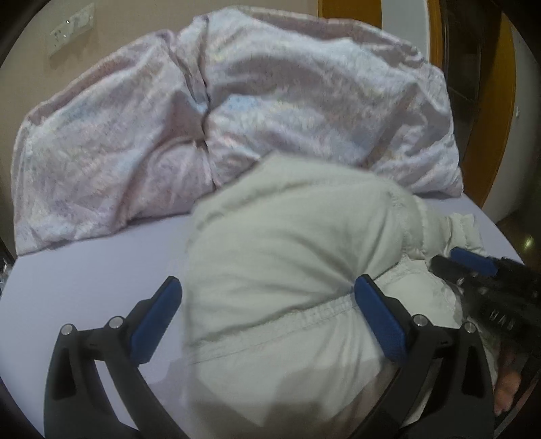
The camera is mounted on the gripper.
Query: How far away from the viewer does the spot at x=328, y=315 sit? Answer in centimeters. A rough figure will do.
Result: Roughly 10 cm.
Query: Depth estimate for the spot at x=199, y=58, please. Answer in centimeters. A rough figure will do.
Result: Roughly 25 cm.
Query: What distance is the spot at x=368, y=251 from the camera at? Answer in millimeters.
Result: Roughly 119 mm.
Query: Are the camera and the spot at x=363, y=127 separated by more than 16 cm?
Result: Yes.
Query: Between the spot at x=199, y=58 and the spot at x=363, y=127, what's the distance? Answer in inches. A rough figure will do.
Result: Roughly 11 in.
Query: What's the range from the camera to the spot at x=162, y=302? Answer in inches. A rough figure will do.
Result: Roughly 3 in.
